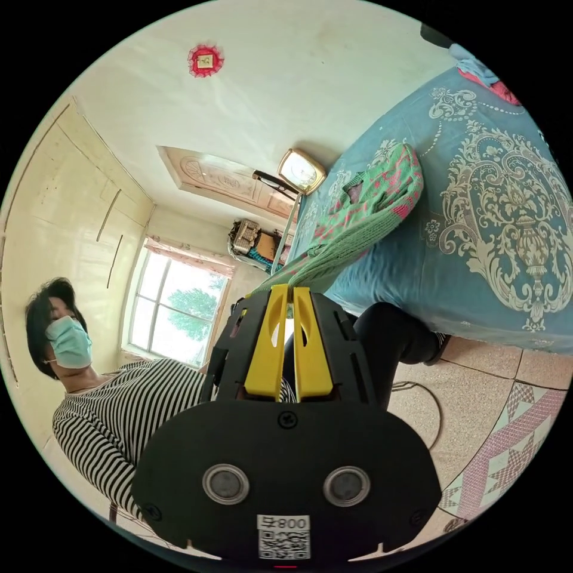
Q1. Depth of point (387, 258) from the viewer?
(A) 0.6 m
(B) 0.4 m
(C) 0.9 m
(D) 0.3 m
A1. B

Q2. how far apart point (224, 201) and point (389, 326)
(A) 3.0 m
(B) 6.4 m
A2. A

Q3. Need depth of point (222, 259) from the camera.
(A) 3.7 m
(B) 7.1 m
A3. A

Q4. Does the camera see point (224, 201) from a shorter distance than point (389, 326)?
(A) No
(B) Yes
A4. A

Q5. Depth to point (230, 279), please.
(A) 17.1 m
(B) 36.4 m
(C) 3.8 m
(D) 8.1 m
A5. C

